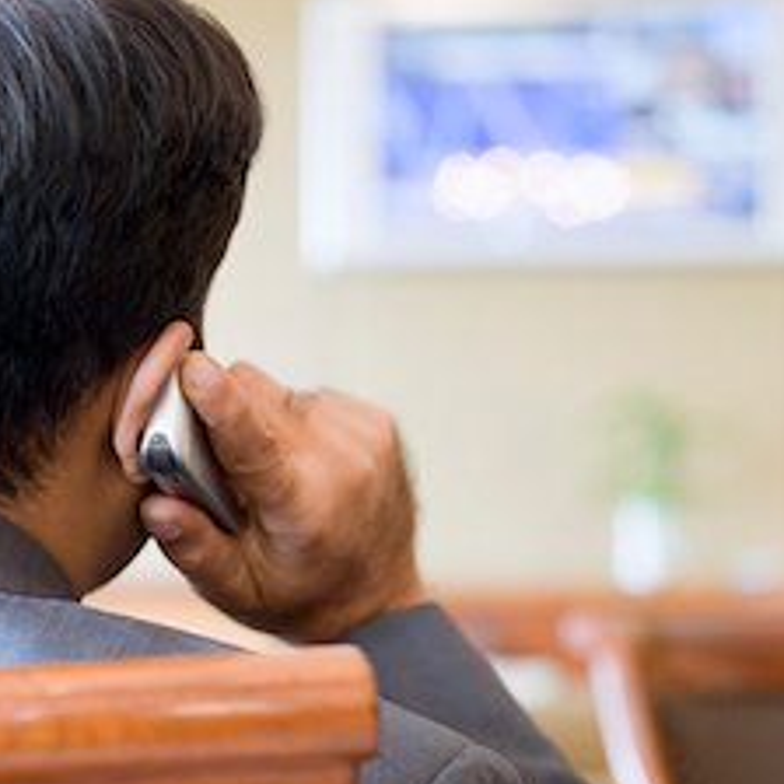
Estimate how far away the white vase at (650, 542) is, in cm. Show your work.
Edge pixels: (644, 496), (644, 591)
Real size ≈ 27.6 cm
Apparent size = 591 − 496 = 95 px
Focal length ≈ 2450 px
Depth = focal length × real size / apparent size = 2450 × 27.6 / 95 = 711.8 cm
